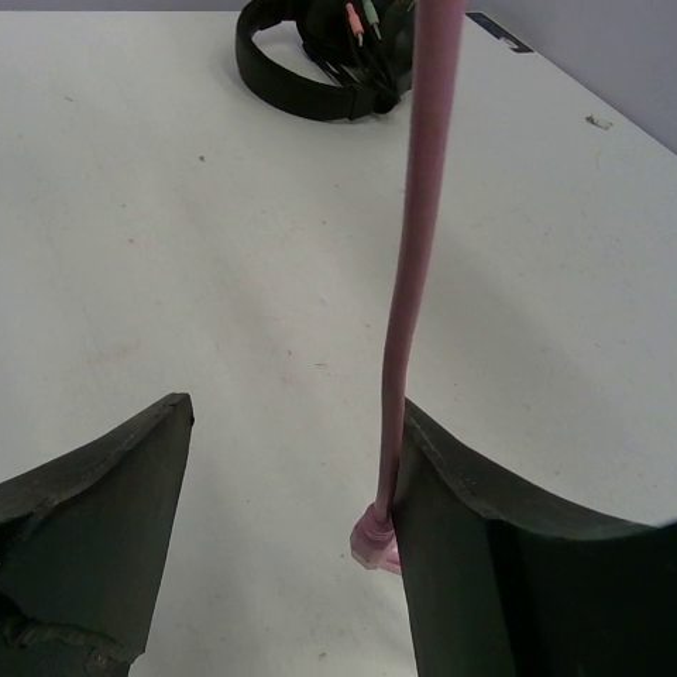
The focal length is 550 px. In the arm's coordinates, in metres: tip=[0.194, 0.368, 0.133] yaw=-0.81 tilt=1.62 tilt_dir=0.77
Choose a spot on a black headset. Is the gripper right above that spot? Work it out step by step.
Black headset: pixel (358, 41)
Where the gripper would land: (239, 565)
Gap right in the image ≈ 0.055 m
Gap up in the image ≈ 0.421 m
Image right, in the arm's axes = (cos(yaw), sin(yaw)) = (cos(-0.81), sin(-0.81)) = (0.689, -0.724)
Image up, in the arm's axes = (-sin(yaw), cos(yaw)) = (0.724, 0.689)
Move = gap right × image right + gap up × image up = 0.055 × (0.689, -0.724) + 0.421 × (0.724, 0.689) = (0.343, 0.250) m
New position = tip + move = (0.194, 0.368) + (0.343, 0.250) = (0.537, 0.618) m
Distance to move = √(0.343² + 0.250²) = 0.424 m
Lined up (within 0.02 m)? 0.424 ≥ 0.02, so no
